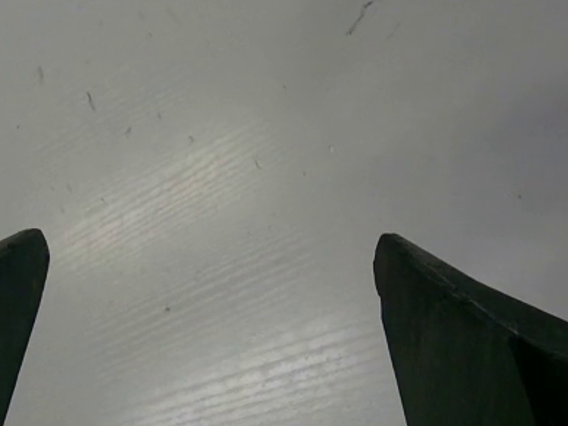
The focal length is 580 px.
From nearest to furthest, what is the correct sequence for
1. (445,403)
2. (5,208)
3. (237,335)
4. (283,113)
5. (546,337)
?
1. (546,337)
2. (445,403)
3. (283,113)
4. (237,335)
5. (5,208)

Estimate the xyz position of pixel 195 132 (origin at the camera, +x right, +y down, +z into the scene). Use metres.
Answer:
(-0.046, -0.042, 0.294)

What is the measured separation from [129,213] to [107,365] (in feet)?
0.297

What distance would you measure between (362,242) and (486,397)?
19.3cm

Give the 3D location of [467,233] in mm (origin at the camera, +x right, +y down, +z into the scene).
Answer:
(82, 9, 270)

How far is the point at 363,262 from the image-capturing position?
0.929 feet

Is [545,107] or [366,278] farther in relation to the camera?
[366,278]

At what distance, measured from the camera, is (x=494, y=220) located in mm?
267

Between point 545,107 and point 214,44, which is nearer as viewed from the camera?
point 545,107

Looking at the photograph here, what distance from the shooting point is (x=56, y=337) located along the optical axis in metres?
0.333

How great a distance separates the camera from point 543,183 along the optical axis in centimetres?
25.9

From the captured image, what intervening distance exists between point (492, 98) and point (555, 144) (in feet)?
0.106

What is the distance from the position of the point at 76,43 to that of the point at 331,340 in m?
0.208

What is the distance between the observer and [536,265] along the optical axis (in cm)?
26.5

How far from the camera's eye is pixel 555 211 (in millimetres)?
260

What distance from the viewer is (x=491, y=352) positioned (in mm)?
88

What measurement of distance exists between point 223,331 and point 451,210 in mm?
131

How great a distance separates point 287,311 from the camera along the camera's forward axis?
29.6 centimetres

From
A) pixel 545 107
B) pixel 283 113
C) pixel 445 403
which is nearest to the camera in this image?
pixel 445 403

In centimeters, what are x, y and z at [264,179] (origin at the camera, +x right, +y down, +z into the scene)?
(-1.0, -1.7, 28.9)

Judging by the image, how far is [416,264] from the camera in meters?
0.121

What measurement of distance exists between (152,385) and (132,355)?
0.80 inches
